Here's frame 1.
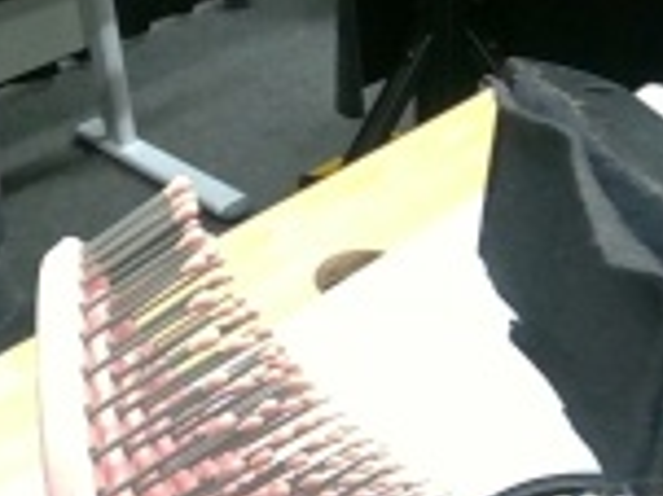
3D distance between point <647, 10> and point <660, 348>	4.6 ft
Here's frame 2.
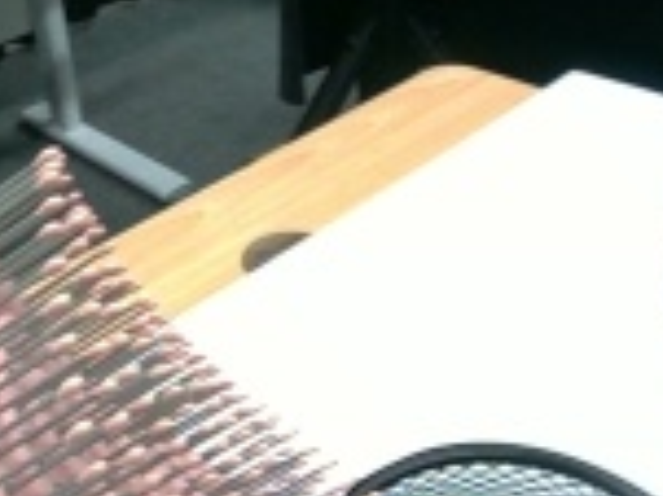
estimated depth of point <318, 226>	1.7 ft
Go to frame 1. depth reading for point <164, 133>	6.6 ft
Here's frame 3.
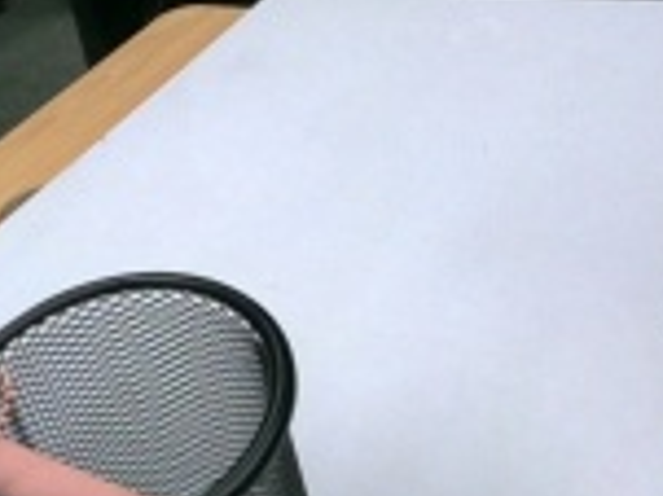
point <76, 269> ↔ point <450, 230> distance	0.6 ft
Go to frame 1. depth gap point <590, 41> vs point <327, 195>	2.9 ft
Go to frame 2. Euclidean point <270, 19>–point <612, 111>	6.3 ft
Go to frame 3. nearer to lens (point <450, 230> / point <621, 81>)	point <450, 230>
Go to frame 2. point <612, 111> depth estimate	1.9 ft
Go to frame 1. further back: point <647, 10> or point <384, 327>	point <647, 10>
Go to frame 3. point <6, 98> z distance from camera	6.8 ft
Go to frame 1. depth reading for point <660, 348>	0.3 ft
